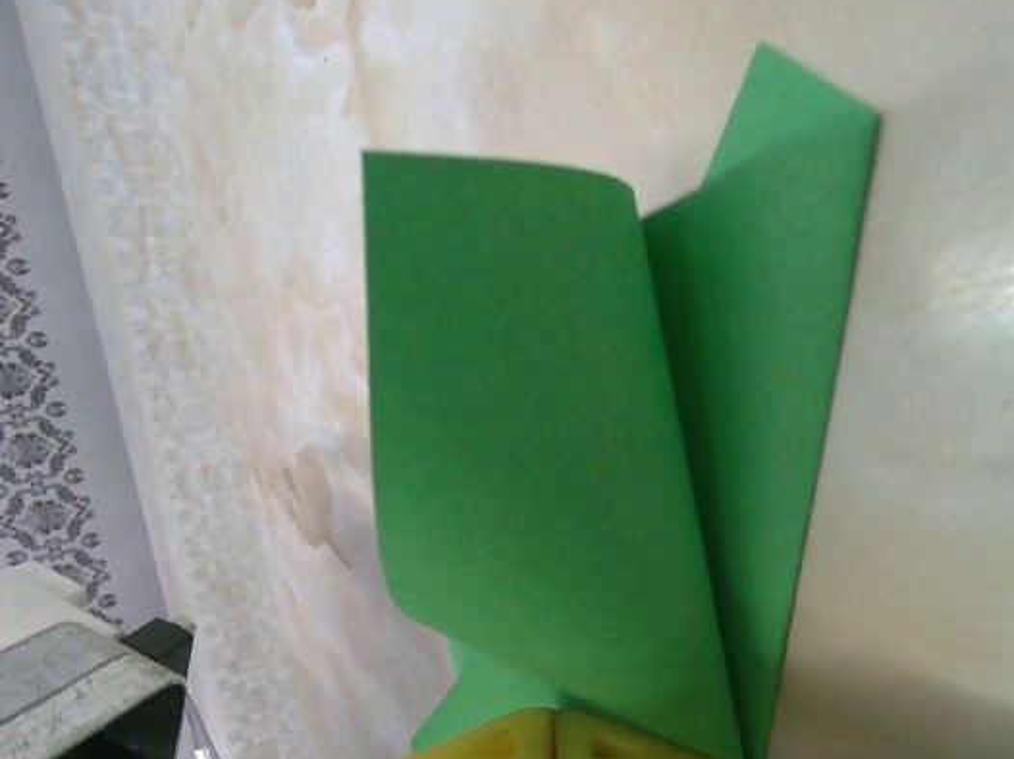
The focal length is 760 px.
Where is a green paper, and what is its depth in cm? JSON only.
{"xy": [536, 511], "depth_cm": 6.4}
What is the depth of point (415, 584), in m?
0.07
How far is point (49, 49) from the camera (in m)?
0.43
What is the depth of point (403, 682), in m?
0.16
